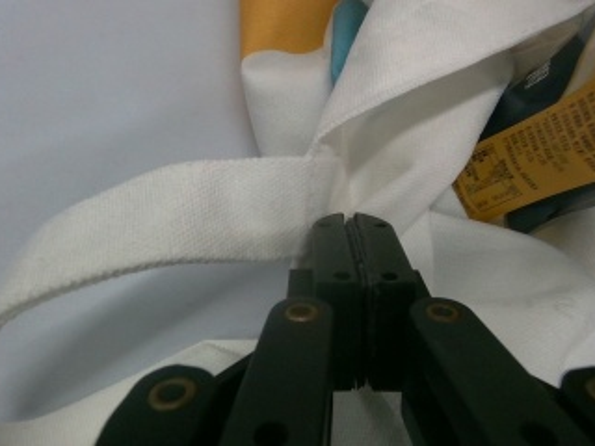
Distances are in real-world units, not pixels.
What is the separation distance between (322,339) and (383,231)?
0.039m

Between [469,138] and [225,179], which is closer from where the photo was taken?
[225,179]

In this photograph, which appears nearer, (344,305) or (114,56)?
(344,305)

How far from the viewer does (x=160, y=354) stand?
0.482 ft

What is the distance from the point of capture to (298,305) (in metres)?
0.074

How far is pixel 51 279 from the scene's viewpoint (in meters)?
0.084

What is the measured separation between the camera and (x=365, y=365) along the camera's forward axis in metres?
0.083

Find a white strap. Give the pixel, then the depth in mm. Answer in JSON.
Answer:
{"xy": [168, 218], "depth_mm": 88}

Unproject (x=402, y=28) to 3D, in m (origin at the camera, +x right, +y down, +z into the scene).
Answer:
(0.025, -0.047, 0.096)

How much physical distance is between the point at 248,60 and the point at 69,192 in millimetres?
84

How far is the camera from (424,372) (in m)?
0.066

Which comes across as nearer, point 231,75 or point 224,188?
point 224,188

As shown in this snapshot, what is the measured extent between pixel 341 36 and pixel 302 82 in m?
0.022

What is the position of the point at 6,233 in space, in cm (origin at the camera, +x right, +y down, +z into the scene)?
(-10.2, 0.4, 14.4)

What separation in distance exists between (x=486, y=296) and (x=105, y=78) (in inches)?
6.60

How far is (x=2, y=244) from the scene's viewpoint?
0.143m

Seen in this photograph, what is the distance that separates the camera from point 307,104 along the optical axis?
0.472ft

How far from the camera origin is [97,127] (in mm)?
161
